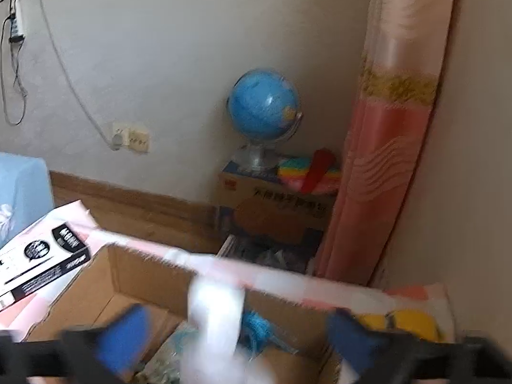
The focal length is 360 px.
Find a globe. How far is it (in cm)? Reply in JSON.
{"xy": [264, 103], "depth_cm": 88.8}
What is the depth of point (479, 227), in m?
0.36
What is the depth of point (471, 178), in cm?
40.8
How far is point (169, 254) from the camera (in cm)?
41.8
